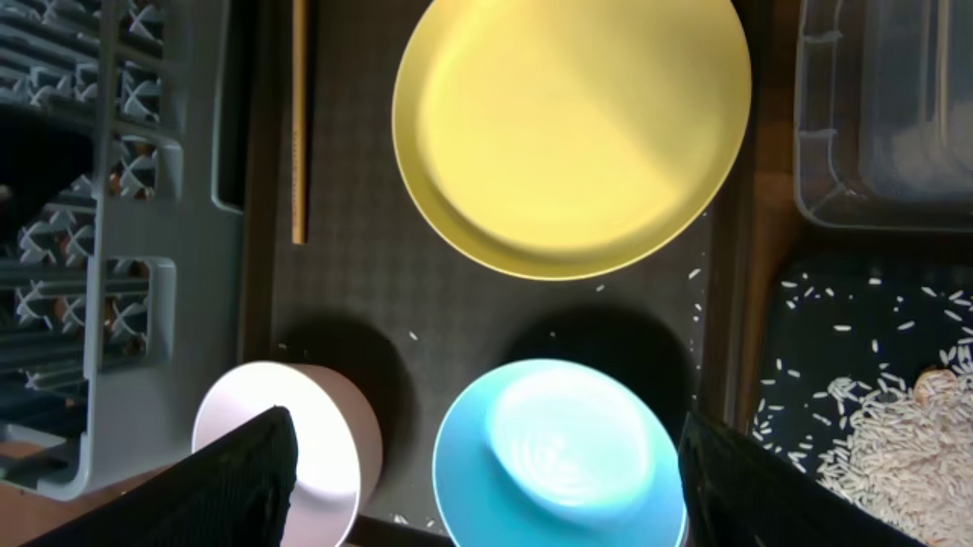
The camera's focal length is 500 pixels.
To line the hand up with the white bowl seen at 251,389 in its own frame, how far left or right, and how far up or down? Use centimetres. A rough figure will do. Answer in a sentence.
To center the white bowl seen at 251,389 on the tool axis, the gripper moves 14cm left and 12cm down.
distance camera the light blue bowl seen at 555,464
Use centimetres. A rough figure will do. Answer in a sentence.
The depth of the light blue bowl seen at 555,464 is 27cm.
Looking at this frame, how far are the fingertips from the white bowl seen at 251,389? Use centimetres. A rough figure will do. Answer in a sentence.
Measured from the fingertips, the white bowl seen at 251,389 is 25cm away.
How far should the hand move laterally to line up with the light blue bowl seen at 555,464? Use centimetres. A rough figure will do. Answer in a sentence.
The left-right offset of the light blue bowl seen at 555,464 with respect to the end effector is 4cm right.
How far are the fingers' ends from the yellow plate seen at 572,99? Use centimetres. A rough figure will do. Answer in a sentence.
The gap from the gripper tips to the yellow plate is around 22cm.
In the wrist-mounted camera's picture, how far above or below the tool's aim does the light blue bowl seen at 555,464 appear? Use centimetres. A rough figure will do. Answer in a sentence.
From the hand camera's perspective, the light blue bowl seen at 555,464 is offset from the gripper centerline by 14cm down.
